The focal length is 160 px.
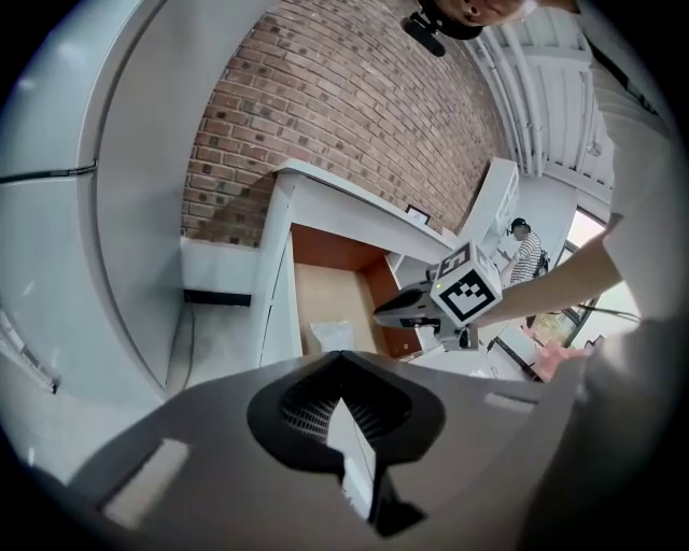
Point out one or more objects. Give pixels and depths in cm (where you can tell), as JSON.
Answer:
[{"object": "desk", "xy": [355, 199]}, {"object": "brick wall", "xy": [324, 119]}, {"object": "drawer", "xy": [324, 297], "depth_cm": 39.1}]

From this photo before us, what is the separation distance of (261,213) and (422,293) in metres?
0.76

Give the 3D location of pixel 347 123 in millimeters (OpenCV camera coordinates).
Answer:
(15, -734, 616)

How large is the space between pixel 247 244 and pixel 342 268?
566 mm

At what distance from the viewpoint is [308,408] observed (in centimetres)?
7.2

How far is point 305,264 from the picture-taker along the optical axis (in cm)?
41.4

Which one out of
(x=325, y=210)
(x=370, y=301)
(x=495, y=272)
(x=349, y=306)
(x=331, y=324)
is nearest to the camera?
(x=495, y=272)

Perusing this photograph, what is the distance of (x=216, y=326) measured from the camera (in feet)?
2.25

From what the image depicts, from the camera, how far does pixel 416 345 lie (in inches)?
13.52

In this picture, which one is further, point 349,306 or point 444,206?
point 444,206

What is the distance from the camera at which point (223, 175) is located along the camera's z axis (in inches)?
20.79

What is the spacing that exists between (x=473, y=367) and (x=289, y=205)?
2062 millimetres

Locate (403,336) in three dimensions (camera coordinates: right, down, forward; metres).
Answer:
(0.145, 0.151, 0.374)

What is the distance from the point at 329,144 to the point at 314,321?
0.78 meters

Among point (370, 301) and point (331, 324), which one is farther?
point (370, 301)

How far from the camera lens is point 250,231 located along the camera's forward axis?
0.72 metres

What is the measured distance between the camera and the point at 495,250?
1.71 m

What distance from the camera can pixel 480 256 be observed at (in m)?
0.17
